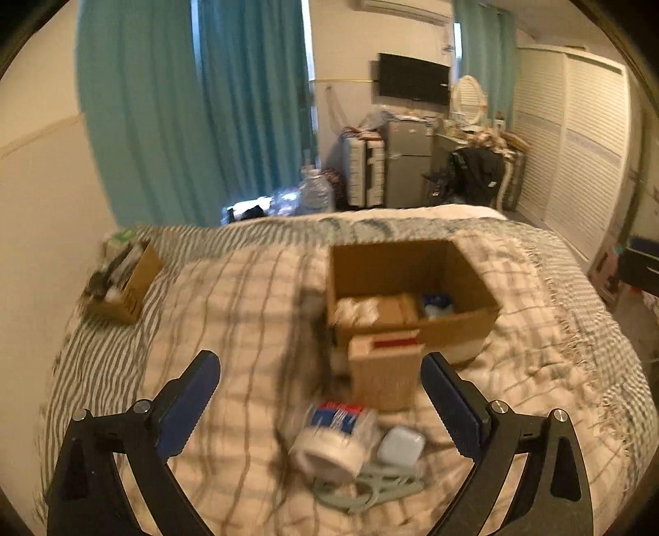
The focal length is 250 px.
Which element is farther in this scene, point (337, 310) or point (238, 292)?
point (238, 292)

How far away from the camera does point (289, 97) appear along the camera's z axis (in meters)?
1.784

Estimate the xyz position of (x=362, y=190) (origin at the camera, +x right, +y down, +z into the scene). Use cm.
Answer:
(34.9, -75.5, 197.2)

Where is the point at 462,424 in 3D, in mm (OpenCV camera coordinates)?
(49, 48, 67)

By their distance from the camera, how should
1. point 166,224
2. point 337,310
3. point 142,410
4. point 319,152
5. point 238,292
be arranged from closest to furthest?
point 142,410 → point 337,310 → point 238,292 → point 166,224 → point 319,152

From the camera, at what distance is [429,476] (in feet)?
0.656

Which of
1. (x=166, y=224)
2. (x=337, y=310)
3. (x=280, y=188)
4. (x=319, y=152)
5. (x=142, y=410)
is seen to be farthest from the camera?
(x=280, y=188)

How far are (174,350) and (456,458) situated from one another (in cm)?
41.8

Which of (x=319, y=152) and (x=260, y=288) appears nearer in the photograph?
(x=260, y=288)

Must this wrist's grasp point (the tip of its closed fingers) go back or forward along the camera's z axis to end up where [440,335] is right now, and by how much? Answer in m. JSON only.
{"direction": "forward", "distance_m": 0.133}

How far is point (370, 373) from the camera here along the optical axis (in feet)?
0.818

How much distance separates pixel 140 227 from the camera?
677 mm

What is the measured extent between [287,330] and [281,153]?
2.169 metres

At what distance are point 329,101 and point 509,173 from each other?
188.9cm

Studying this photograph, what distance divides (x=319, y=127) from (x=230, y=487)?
2404 mm

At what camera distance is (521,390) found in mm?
265

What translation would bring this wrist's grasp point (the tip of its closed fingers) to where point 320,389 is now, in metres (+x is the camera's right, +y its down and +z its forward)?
(0.000, 0.112, 0.196)

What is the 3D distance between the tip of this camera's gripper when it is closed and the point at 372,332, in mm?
144

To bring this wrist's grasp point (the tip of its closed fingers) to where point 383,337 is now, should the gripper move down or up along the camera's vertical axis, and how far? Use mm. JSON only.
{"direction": "down", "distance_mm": 23}

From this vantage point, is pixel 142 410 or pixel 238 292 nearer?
pixel 142 410

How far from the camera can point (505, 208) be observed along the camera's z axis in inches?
83.41

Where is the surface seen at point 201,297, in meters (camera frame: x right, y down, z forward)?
(-0.204, 0.026, 0.405)

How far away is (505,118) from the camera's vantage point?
1.761 m

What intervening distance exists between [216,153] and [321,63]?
1.253 m

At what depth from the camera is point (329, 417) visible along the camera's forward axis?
0.249m

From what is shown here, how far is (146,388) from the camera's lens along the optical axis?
0.296 metres

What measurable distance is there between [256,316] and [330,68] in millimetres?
2276
